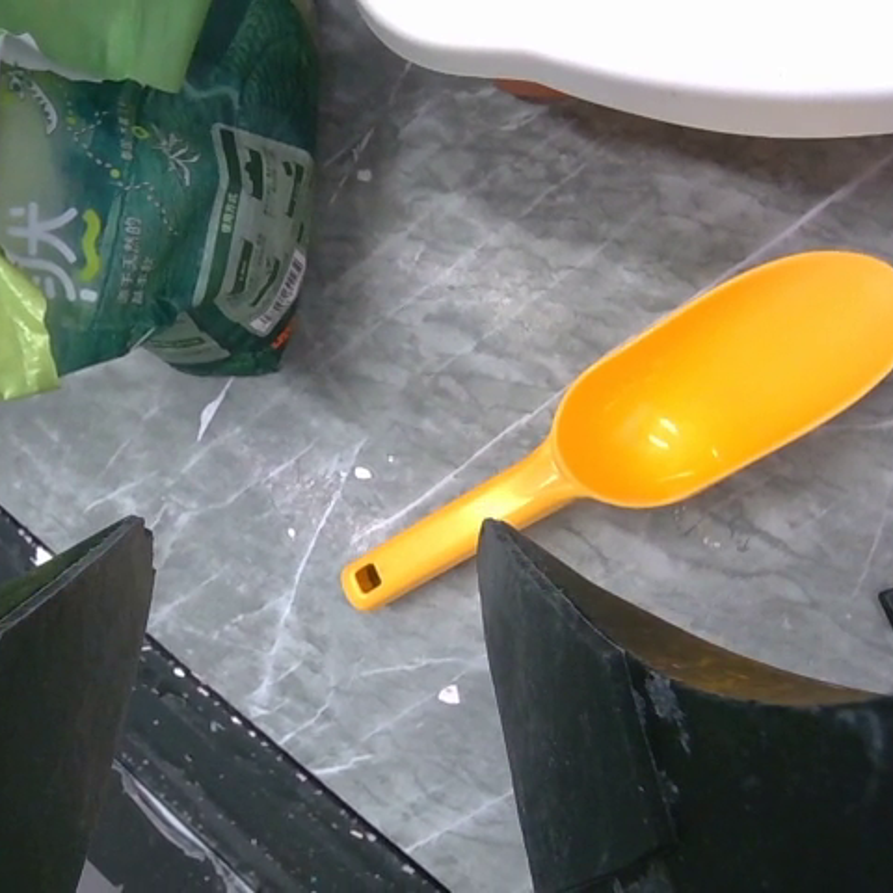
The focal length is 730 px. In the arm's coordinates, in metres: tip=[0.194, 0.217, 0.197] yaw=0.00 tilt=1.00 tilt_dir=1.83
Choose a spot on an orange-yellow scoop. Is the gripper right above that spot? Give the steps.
Orange-yellow scoop: pixel (782, 345)
Where the gripper would land: (489, 512)
Offset right in the image ≈ 0.109 m
Offset up in the image ≈ 0.058 m
Image right, in the arm's axes = (cos(yaw), sin(yaw)) = (cos(0.00), sin(0.00)) = (1.000, 0.000)
Image up, in the arm's axes = (-sin(yaw), cos(yaw)) = (0.000, 1.000)
Move = offset right × image right + offset up × image up = 0.109 × (1.000, 0.000) + 0.058 × (0.000, 1.000) = (0.109, 0.058) m
Target = tip + move = (0.194, 0.217) + (0.109, 0.058) = (0.303, 0.275) m
Distance to move = √(0.109² + 0.058²) = 0.123 m
Lined up (within 0.02 m)? 0.123 ≥ 0.02, so no
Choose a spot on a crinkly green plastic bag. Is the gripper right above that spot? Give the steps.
Crinkly green plastic bag: pixel (95, 175)
Where the gripper would land: (489, 512)
Offset right in the image ≈ -0.105 m
Offset up in the image ≈ 0.115 m
Image right, in the arm's axes = (cos(yaw), sin(yaw)) = (cos(0.00), sin(0.00)) = (1.000, 0.000)
Image up, in the arm's axes = (-sin(yaw), cos(yaw)) = (0.000, 1.000)
Move = offset right × image right + offset up × image up = -0.105 × (1.000, 0.000) + 0.115 × (0.000, 1.000) = (-0.105, 0.115) m
Target = tip + move = (0.194, 0.217) + (-0.105, 0.115) = (0.089, 0.332) m
Distance to move = √((-0.105)² + 0.115²) = 0.156 m
Lined up (within 0.02 m)? 0.156 ≥ 0.02, so no
